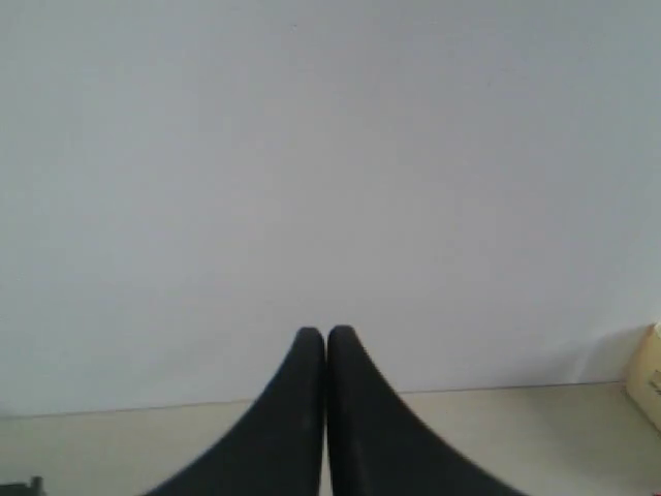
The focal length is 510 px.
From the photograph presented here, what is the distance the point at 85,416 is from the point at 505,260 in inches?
23.25

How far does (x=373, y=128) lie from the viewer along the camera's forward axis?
552 millimetres

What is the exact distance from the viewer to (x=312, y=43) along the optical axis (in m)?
0.490

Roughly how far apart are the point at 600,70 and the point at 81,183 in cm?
57.8

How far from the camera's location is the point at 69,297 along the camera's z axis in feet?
1.847

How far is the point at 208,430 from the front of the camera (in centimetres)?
67.6

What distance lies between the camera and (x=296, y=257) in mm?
616

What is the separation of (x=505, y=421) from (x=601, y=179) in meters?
0.402

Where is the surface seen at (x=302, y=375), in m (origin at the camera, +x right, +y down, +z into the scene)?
(-0.004, 0.028, 0.093)

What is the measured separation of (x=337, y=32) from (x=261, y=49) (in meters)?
0.074

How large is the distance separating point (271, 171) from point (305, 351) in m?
0.455

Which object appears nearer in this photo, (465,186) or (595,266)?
(465,186)

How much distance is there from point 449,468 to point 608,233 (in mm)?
780

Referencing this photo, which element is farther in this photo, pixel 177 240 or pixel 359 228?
pixel 359 228

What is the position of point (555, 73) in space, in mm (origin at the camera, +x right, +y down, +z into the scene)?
(258, -163, 578)

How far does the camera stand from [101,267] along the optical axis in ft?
1.819

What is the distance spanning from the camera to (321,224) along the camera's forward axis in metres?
0.601

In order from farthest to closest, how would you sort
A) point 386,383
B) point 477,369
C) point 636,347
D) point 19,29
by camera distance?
point 636,347 → point 477,369 → point 19,29 → point 386,383

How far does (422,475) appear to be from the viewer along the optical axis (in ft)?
0.207

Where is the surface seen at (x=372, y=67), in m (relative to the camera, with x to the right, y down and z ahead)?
(0.048, -0.153, 0.517)

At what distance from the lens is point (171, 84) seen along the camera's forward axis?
0.477 m

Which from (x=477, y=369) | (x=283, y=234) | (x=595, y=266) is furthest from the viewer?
(x=477, y=369)

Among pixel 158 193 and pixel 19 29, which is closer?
pixel 19 29
